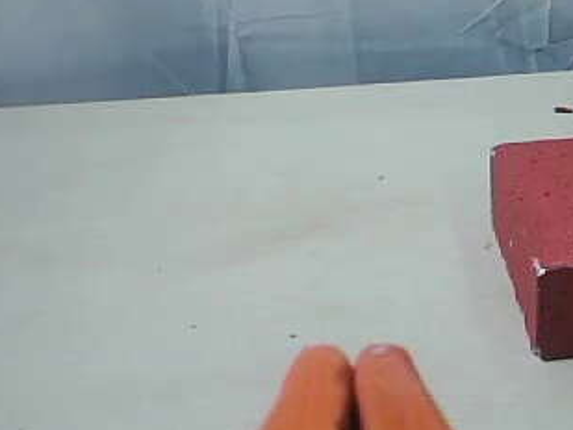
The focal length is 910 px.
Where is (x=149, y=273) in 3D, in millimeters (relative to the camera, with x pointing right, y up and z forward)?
(-74, -31, 499)

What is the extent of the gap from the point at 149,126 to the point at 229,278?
0.218 metres

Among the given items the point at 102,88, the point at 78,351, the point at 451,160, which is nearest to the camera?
the point at 78,351

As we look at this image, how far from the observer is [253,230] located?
0.526m

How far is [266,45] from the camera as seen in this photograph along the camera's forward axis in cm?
71.8

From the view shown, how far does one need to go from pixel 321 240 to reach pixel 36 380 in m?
0.167

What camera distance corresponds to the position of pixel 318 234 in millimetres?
517

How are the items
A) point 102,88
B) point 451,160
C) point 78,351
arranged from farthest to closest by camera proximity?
point 102,88, point 451,160, point 78,351

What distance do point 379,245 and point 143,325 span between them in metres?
0.133

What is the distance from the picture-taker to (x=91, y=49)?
728mm

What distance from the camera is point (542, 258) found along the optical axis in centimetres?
38.6

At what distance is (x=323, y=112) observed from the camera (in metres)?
0.662

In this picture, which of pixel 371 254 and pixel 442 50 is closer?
pixel 371 254

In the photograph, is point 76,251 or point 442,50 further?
point 442,50

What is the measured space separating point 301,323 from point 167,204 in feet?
0.503

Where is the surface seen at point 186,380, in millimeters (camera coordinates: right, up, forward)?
(-45, -75, 420)

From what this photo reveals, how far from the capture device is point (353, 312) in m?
0.451

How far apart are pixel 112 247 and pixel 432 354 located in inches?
8.05

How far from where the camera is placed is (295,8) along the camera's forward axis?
0.703m

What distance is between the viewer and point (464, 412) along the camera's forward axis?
383 millimetres

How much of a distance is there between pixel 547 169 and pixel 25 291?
0.280 m

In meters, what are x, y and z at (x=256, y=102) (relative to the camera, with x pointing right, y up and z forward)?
(-0.022, 0.085, 0.687)

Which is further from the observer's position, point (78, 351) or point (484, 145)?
point (484, 145)
